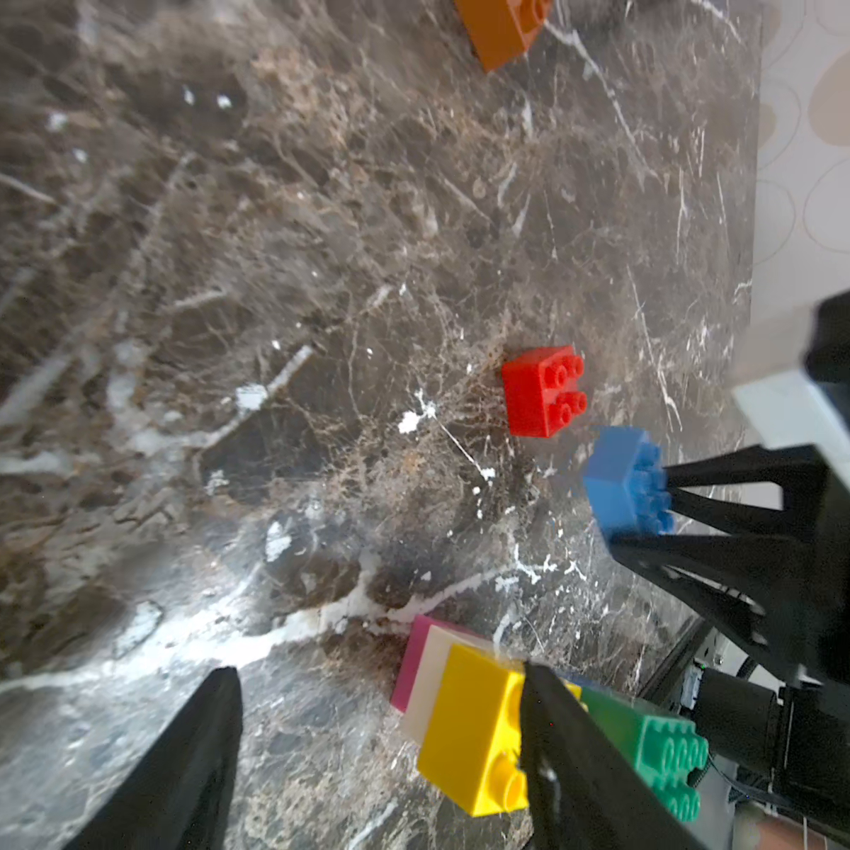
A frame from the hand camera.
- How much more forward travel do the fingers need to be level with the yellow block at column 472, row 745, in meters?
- About 0.010 meters.
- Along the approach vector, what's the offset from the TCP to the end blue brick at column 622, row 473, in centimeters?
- About 11.5 centimeters.
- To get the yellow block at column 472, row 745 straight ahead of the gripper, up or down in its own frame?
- Down.
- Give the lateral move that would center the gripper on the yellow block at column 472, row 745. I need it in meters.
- 0.024 meters right.
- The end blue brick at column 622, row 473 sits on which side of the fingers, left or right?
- Right.
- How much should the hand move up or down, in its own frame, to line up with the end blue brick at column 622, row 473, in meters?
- 0.024 meters down.
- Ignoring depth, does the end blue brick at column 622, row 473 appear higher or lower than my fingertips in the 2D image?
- Higher.
